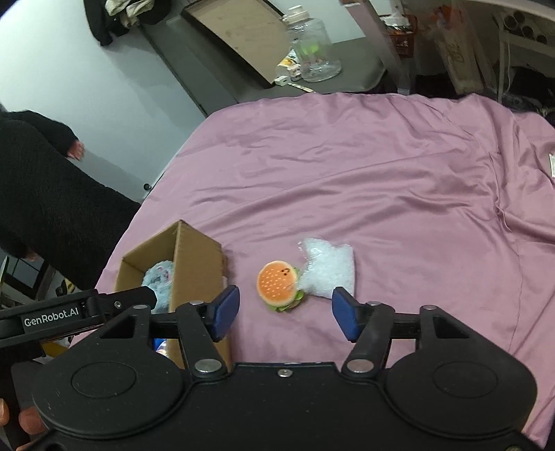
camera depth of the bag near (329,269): 0.263 meters
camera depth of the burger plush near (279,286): 0.279 meters
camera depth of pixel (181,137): 1.571 meters
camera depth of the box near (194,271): 0.286 meters
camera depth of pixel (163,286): 0.309 meters
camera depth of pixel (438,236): 0.264 meters
